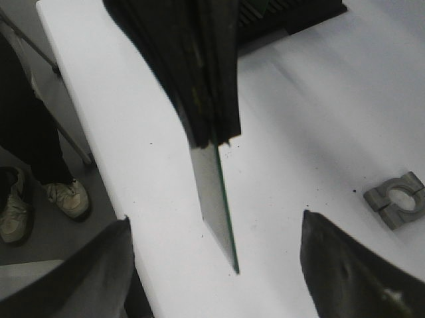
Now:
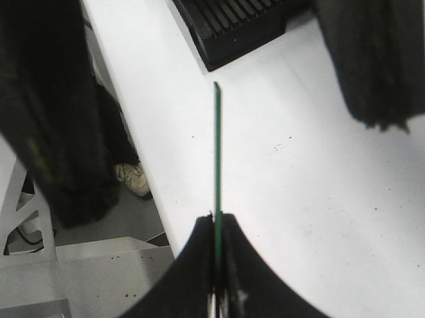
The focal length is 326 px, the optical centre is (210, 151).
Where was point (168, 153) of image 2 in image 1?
[126, 157]
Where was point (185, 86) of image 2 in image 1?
[144, 98]
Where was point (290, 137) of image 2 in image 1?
[238, 146]
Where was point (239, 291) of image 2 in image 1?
on the gripper
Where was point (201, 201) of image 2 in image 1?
[159, 201]
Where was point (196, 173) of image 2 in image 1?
[154, 176]
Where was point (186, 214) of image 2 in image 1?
[144, 213]
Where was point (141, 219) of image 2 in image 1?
[72, 242]
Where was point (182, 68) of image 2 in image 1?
[140, 82]
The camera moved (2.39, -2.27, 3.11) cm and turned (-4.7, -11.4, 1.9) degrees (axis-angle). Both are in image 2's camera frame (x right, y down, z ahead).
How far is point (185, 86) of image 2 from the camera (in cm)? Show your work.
Match in image 1: (144, 98)
Lens distortion: small
With the camera's turn undone = (144, 98) rotated by (4.7, 11.4, -1.9) degrees = (207, 73)
Shift in x = 207 − 185 = 22 px
Pixels from centre = 207 − 210 = -3 px
Depth = (focal length × move right − pixels from centre × move ahead) / shift = (326 × 2.39 − (-3) × 3.11) / 22 = (779.14 − (-9.33)) / 22 = 788.47 / 22 = 35.8 cm
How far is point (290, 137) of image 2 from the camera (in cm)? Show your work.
Match in image 1: (238, 146)
Lens distortion: small
With the camera's turn undone = (238, 146) rotated by (4.7, 11.4, -1.9) degrees = (305, 116)
Shift in y = 116 − 137 = -21 px
Pixels from centre = 116 − 151 = -35 px
Depth = (focal length × move down − pixels from centre × move ahead) / shift = (326 × (-2.27) − (-35) × 3.11) / (-21) = (-740.02 − (-108.85)) / (-21) = -631.17 / (-21) = 30.1 cm
